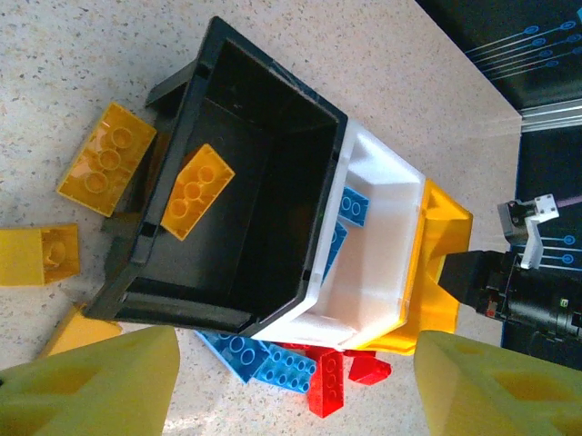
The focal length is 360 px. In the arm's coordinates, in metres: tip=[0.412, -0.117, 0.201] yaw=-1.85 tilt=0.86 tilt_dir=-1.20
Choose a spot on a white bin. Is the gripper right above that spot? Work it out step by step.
White bin: at (368, 282)
Where the gripper would land: (111, 271)
Error right in the picture ≈ 0.220 m
Error up in the picture ≈ -0.027 m
Picture right, in the arm's axes = (cos(yaw), sin(yaw)) = (cos(-1.85), sin(-1.85)) = (-0.276, -0.961)
Picture up, in the arm's axes = (-sin(yaw), cos(yaw)) = (0.961, -0.276)
Move = error right · picture right + error up · picture up = 0.220 · (-0.276, -0.961) + (-0.027) · (0.961, -0.276) = (-0.087, -0.204) m
New position = tip + move = (0.412, -0.117) + (-0.087, -0.204) = (0.325, -0.321) m
Distance to move = √((-0.087)² + (-0.204)²) = 0.222 m
Lined up (within 0.02 m)? 0.222 ≥ 0.02, so no
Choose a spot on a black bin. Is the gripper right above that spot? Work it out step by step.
Black bin: at (265, 164)
Where the gripper would land: (111, 271)
Error right in the picture ≈ 0.121 m
Error up in the picture ≈ 0.079 m
Picture right, in the arm's axes = (cos(yaw), sin(yaw)) = (cos(-1.85), sin(-1.85)) = (-0.276, -0.961)
Picture up, in the arm's axes = (-sin(yaw), cos(yaw)) = (0.961, -0.276)
Move = error right · picture right + error up · picture up = 0.121 · (-0.276, -0.961) + 0.079 · (0.961, -0.276) = (0.043, -0.138) m
New position = tip + move = (0.412, -0.117) + (0.043, -0.138) = (0.455, -0.255) m
Distance to move = √(0.043² + (-0.138)²) = 0.145 m
Lined up (within 0.02 m)? 0.145 ≥ 0.02, so no
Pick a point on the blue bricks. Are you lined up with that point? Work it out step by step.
Blue bricks: at (354, 207)
Where the gripper would land: (111, 271)
Error right in the picture ≈ 0.224 m
Error up in the picture ≈ 0.046 m
Picture right, in the arm's axes = (cos(yaw), sin(yaw)) = (cos(-1.85), sin(-1.85)) = (-0.276, -0.961)
Picture up, in the arm's axes = (-sin(yaw), cos(yaw)) = (0.961, -0.276)
Move = error right · picture right + error up · picture up = 0.224 · (-0.276, -0.961) + 0.046 · (0.961, -0.276) = (-0.018, -0.228) m
New position = tip + move = (0.412, -0.117) + (-0.018, -0.228) = (0.394, -0.345) m
Distance to move = √((-0.018)² + (-0.228)²) = 0.229 m
Lined up (within 0.02 m)? 0.229 ≥ 0.02, so no
